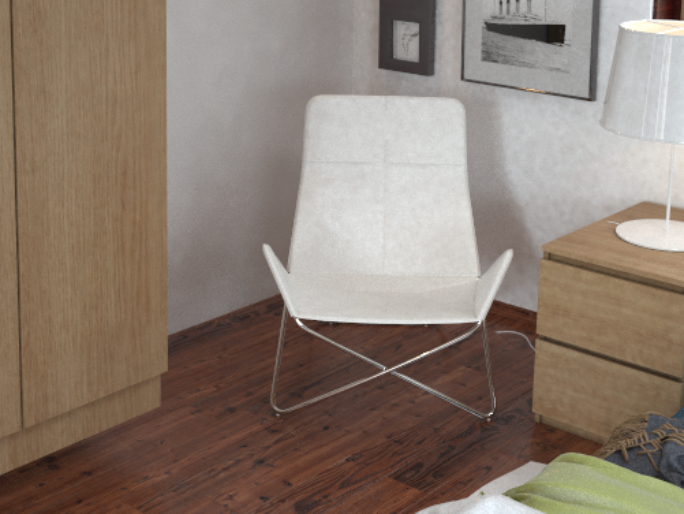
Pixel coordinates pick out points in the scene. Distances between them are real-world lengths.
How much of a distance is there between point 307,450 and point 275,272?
47 cm

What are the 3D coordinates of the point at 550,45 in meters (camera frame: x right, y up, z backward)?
(0.67, 0.67, -3.76)

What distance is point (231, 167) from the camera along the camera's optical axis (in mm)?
3999

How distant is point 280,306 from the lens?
13.8ft

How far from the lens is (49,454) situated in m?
3.20

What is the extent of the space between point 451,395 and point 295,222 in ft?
2.27

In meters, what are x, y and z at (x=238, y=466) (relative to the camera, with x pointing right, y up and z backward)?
(-0.26, -0.52, -3.16)

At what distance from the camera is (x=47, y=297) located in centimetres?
278

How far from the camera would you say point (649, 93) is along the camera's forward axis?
121 inches

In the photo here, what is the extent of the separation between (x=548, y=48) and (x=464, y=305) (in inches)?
37.3

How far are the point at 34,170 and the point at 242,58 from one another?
1377 millimetres

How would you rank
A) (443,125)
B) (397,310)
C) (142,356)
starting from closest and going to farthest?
(142,356) < (397,310) < (443,125)

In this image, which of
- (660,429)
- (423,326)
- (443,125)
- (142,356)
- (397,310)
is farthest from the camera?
(423,326)

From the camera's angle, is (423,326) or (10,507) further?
(423,326)

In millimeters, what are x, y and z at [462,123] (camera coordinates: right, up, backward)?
(378, 418, -3729)

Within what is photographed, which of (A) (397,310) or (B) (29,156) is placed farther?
(A) (397,310)

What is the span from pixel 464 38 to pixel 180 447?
165 cm

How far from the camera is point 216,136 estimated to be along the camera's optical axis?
3.91 meters

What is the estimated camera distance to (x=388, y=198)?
3747mm

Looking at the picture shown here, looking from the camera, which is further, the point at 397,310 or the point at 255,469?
the point at 397,310

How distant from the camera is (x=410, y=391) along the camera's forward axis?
3.59 metres

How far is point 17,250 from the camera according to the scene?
2695mm

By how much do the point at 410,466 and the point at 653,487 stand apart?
95 cm
